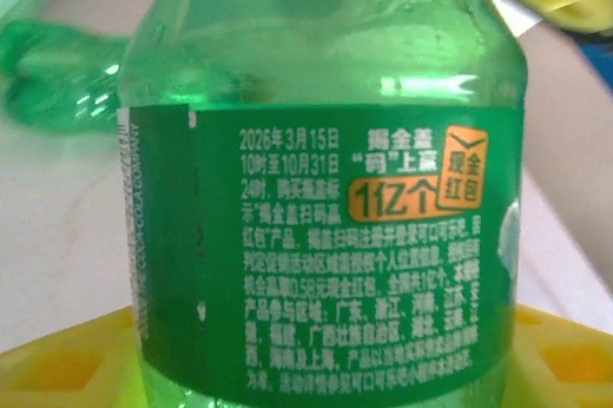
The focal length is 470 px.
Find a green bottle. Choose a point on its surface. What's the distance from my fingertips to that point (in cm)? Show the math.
Where the fingertips would meet: at (324, 321), depth ≈ 9.4 cm
Green bottle: at (322, 78), depth ≈ 4.7 cm
Forward = object depth - fingertip depth = 4.7 - 9.4 = -4.7 cm
Right of the fingertips ≈ -0.1 cm
Down from the fingertips ≈ -4.2 cm
Total distance = √(forward² + right² + down²) = √((-4.7)² + (-0.1)² + (-4.2)²) = 6.3 cm
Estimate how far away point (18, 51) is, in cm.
22.6
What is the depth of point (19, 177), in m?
0.240
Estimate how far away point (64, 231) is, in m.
0.239
